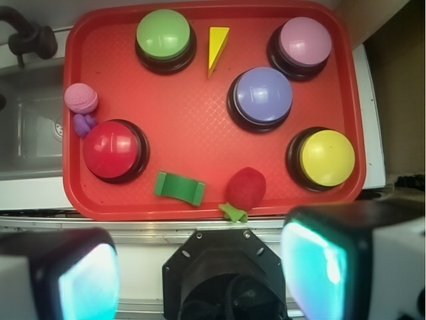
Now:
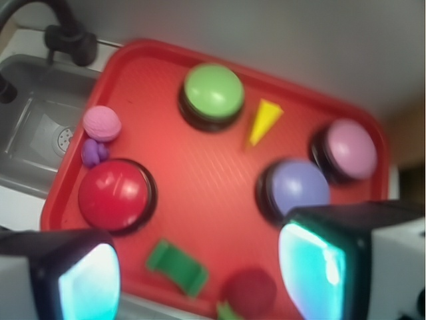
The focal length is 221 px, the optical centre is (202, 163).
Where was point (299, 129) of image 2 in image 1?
[254, 40]
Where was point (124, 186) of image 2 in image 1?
[118, 142]
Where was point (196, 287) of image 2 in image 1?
[198, 198]
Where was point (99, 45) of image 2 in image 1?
[56, 34]
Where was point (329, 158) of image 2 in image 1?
[287, 58]
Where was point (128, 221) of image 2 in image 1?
[131, 167]
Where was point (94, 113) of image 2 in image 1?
[70, 91]
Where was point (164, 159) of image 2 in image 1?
[142, 109]
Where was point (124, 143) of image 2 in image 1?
[106, 108]
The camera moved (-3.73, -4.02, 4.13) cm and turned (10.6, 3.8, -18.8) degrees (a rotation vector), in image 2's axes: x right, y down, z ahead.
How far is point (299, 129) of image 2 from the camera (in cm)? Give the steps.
Match in image 1: (254, 40)
Lens distortion: small
Corrected for the turn = (254, 40) rotated by (-10.6, -3.8, 18.8) degrees = (263, 108)
Disparity in x = 263 - 299 = -36 px
Pixels from centre = 263 - 202 = 61 px
Depth = (focal length × move right - pixels from centre × move ahead) / disparity = (221 × (-3.73) - 61 × 4.13) / (-36) = (-824.33 - 251.93) / (-36) = -1076.26 / (-36) = 29.9 cm
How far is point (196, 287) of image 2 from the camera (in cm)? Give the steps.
Match in image 1: (198, 198)
Lens distortion: small
Corrected for the turn = (198, 198) rotated by (-10.6, -3.8, 18.8) degrees = (164, 235)
Disparity in y = 235 - 287 = -52 px
Pixels from centre = 235 - 163 = 72 px
Depth = (focal length × move down - pixels from centre × move ahead) / disparity = (221 × (-4.02) - 72 × 4.13) / (-52) = (-888.42 - 297.36) / (-52) = -1185.78 / (-52) = 22.8 cm
